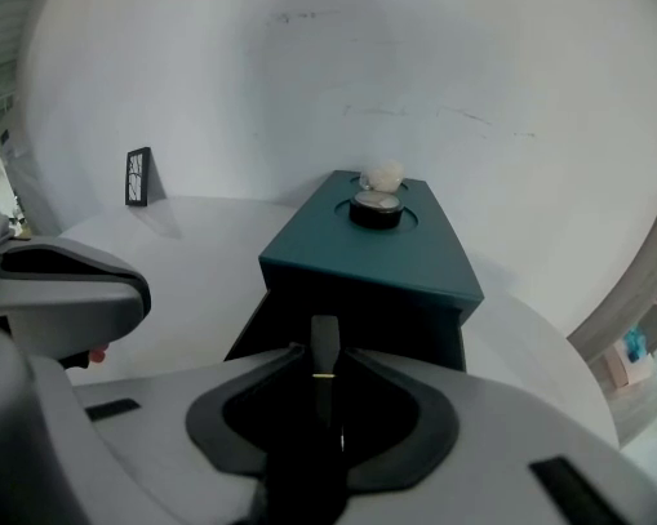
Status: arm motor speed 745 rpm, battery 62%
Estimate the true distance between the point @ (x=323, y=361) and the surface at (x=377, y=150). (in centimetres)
28.1 centimeters.
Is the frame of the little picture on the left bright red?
No, the frame is black.
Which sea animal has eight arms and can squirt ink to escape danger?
The octopus has eight arms and can squirt ink.
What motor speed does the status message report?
The reported arm motor speed is 745 rpm.
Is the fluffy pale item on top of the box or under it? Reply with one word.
On
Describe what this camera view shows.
A gripper reaches over a round white table that holds a dark teal box with a small round dark item and a fluffy pale item on top. A small black-framed picture stands on the left side of the table. Behind it is a white wall with some scuff marks, and a bit of the room shows at the edges.
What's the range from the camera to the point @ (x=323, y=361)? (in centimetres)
10.7 centimeters.
